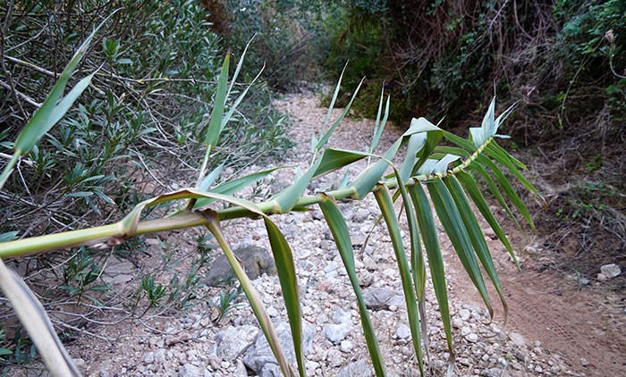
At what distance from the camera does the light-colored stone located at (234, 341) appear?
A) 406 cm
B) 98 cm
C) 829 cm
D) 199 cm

D

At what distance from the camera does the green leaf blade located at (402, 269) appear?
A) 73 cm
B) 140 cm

A

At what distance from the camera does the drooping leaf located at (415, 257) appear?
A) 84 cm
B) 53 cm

A

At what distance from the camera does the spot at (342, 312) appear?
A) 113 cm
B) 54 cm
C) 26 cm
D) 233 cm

D

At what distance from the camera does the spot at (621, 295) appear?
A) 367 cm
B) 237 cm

B

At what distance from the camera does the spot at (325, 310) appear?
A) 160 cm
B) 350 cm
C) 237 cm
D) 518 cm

C

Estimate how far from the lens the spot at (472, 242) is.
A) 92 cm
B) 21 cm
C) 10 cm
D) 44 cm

A

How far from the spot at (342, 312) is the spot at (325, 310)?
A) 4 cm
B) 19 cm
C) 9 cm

C

